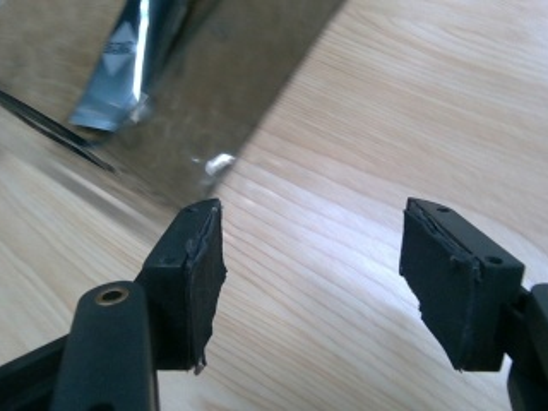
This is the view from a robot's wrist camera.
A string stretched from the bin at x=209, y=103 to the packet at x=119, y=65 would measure seven centimetres.
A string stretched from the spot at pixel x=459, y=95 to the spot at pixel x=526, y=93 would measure three centimetres.
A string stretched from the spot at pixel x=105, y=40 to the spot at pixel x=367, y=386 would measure thirty-one centimetres.
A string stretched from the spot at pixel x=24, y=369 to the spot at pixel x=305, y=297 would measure twelve centimetres.
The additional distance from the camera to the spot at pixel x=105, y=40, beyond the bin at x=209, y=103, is seven centimetres.
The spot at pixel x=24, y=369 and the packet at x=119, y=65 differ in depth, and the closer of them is the spot at pixel x=24, y=369.
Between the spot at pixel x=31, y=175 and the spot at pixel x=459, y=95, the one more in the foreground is the spot at pixel x=459, y=95.
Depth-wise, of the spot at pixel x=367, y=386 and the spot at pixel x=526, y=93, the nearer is the spot at pixel x=367, y=386.
